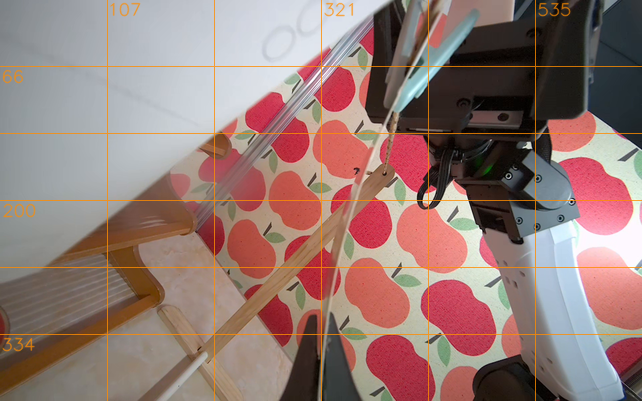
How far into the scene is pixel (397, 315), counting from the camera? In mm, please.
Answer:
approximately 600 mm
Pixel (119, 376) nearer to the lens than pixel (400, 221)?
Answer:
yep
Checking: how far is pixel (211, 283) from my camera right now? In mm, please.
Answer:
approximately 563 mm
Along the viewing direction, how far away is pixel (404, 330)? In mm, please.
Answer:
approximately 593 mm
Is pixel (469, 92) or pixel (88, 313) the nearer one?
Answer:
pixel (469, 92)
